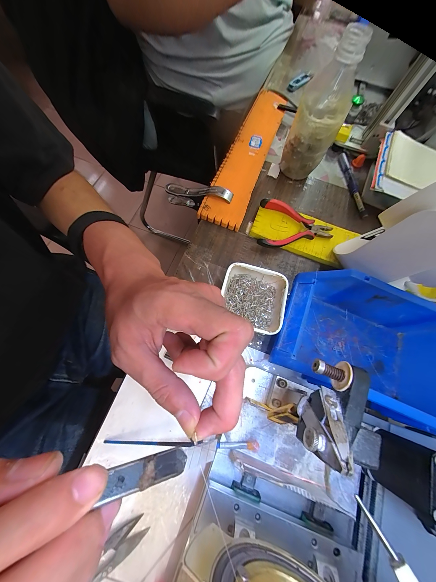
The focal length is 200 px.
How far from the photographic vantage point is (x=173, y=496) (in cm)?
21.1

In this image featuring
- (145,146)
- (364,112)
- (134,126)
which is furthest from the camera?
(145,146)

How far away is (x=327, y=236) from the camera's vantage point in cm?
30.2

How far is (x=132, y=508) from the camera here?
0.672ft

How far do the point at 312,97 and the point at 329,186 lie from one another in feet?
0.43

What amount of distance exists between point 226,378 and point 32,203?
1.043 feet

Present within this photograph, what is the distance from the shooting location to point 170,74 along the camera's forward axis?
0.48m

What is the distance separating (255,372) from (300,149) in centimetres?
32.5

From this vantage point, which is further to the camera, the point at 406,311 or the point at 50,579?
the point at 406,311

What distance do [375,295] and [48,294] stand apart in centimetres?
41.9

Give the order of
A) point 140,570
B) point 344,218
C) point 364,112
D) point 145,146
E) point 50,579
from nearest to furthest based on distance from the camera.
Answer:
point 50,579 → point 140,570 → point 344,218 → point 364,112 → point 145,146

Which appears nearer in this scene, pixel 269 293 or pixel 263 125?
pixel 269 293

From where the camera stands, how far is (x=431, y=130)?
1.082ft

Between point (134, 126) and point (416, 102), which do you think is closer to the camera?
point (416, 102)

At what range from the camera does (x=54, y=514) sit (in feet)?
0.22

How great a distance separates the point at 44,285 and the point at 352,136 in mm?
557

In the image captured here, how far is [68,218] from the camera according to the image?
0.21 meters

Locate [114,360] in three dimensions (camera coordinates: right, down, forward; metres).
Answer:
(-0.063, 0.042, 0.123)

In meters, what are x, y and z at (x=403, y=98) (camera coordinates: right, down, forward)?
(0.265, -0.274, 0.287)

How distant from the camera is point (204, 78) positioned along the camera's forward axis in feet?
1.53

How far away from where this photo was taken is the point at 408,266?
0.646 feet

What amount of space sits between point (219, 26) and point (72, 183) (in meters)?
0.48

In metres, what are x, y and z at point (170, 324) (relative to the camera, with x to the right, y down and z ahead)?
(-0.025, 0.018, 0.106)
